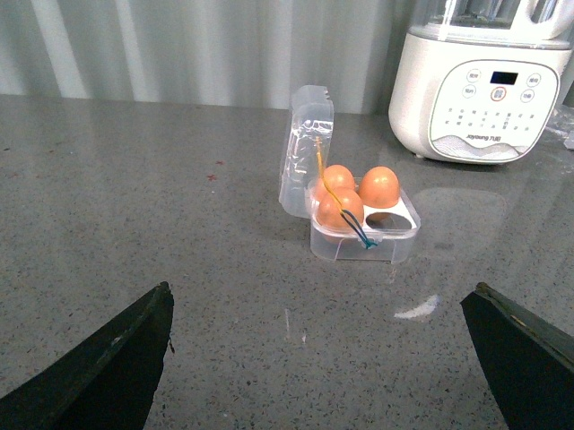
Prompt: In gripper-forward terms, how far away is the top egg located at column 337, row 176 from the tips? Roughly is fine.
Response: approx. 242mm

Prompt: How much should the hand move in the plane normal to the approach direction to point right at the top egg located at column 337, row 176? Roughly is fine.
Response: right by 41mm, then down by 67mm

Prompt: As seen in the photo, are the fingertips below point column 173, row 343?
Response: no

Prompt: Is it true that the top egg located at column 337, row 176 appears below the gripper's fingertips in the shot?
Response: no

